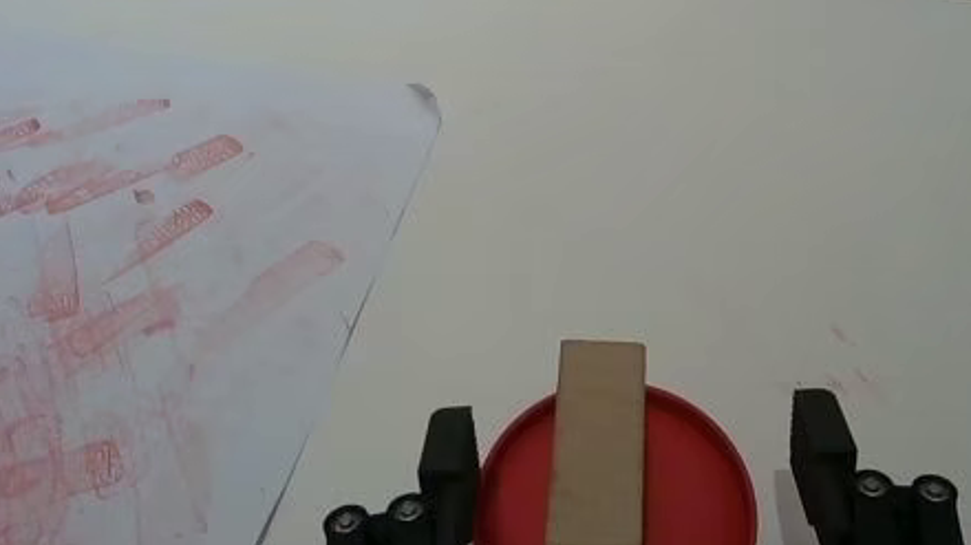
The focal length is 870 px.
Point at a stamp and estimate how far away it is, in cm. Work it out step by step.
Pixel: (599, 446)
Opposite edges: (551, 471), (642, 473)
Apparent size = √((642 - 551)² + (473 - 471)²) = 91 px
Physical size ≈ 1.8 cm
Depth = focal length × physical size / apparent size = 870 × 1.8 / 91 = 17.2 cm
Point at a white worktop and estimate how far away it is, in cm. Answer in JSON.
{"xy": [965, 184], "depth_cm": 27.4}
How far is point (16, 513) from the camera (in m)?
0.207
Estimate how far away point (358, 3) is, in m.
0.300
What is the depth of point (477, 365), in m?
0.234
